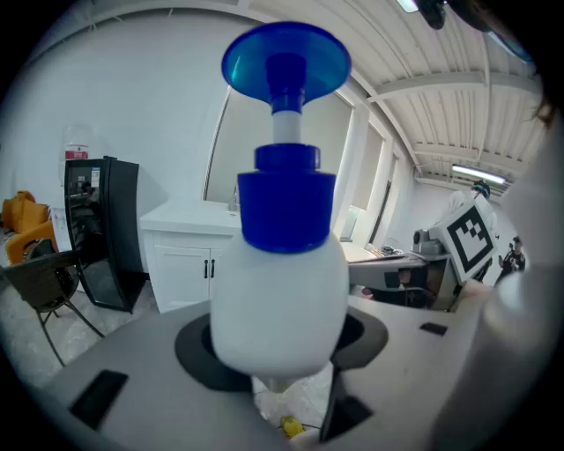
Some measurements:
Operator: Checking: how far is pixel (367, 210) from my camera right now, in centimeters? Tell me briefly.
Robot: From where the picture was taken, pixel (367, 210) is about 222.6 centimeters away.
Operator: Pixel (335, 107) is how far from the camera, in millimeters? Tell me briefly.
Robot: The camera sees pixel (335, 107) at a depth of 1347 millimeters.
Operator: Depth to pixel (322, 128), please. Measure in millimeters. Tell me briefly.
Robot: From the viewpoint of this photo, pixel (322, 128) is 1384 millimeters away.
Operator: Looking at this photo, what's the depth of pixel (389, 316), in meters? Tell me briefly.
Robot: Pixel (389, 316) is at a depth of 0.054 meters.
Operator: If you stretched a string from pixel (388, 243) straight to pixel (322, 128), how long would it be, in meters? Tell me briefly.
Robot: Pixel (388, 243) and pixel (322, 128) are 2.927 meters apart.
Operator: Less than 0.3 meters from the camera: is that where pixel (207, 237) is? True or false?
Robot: False
